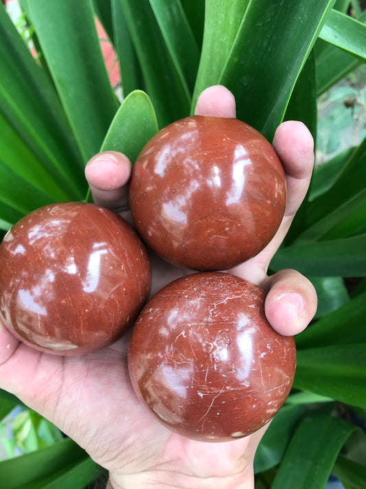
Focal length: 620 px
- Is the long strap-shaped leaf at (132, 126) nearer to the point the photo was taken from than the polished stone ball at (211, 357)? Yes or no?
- No.
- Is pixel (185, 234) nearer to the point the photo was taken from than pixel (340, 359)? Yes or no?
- Yes.
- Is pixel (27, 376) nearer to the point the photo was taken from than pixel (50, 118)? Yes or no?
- Yes.
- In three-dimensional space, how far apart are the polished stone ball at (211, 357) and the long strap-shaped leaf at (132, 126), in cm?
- 11.2 cm.
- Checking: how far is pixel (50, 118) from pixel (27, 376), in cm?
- 16.1 cm.
